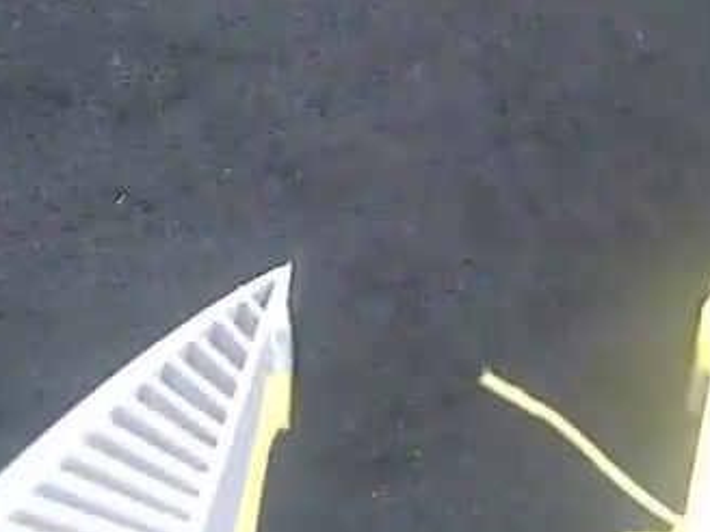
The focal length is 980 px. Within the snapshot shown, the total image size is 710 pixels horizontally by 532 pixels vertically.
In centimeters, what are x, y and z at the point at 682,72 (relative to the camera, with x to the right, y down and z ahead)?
(9.8, -5.8, 28.6)

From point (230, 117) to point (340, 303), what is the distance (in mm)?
51

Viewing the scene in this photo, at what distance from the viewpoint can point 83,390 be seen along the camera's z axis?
0.682 feet

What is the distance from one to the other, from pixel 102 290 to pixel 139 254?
0.011m

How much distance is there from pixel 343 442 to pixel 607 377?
0.072 meters

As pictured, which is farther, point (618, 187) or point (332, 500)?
point (618, 187)

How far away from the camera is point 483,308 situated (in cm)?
24.3

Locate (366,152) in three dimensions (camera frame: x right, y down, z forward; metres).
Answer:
(0.003, -0.028, 0.244)

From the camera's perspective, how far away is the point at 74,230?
0.706 ft

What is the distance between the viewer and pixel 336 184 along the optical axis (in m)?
0.239

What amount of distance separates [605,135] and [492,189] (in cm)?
4.1

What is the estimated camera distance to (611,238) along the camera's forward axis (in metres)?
0.261

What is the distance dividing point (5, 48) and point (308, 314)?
0.090m

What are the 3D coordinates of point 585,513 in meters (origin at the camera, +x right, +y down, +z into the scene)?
(0.055, 0.058, 0.239)

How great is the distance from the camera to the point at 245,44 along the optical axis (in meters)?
0.241

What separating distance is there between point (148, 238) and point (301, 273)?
3.6 cm

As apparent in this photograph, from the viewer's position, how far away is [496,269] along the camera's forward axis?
248 millimetres

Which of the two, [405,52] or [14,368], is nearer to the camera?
[14,368]

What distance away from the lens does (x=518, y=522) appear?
233 mm

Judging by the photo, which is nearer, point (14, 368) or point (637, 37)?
point (14, 368)

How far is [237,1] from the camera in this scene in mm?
243
